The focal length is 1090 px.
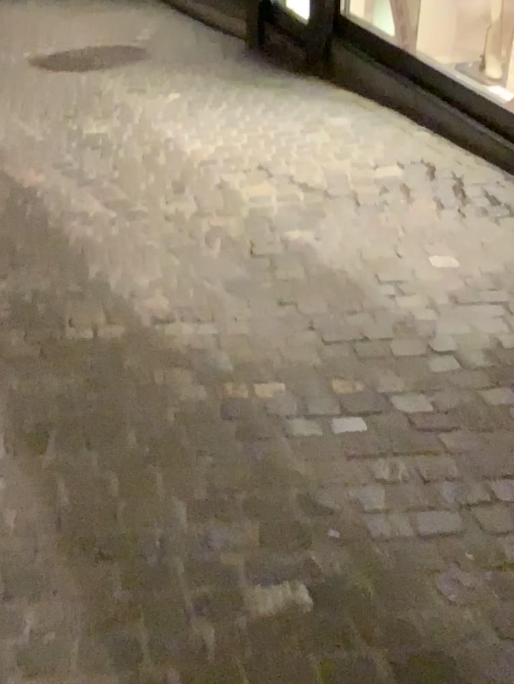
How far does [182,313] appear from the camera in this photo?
3.10 meters

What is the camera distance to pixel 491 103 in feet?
15.0

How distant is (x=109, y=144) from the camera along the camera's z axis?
485 centimetres

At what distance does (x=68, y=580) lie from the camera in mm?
1952

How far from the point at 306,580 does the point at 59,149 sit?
3251 mm

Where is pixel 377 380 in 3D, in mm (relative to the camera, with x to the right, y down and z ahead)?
(295, 94, 2692)

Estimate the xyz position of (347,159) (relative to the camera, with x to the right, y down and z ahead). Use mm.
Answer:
(369, -753, 4535)

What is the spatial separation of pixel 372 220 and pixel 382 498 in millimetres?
1834

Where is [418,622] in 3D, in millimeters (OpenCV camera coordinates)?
(274, 475, 1858)

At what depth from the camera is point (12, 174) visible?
444cm

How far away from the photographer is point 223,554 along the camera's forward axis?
6.65ft

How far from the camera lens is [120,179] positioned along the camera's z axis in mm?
4362

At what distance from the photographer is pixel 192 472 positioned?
7.49ft

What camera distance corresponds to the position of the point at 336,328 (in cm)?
299
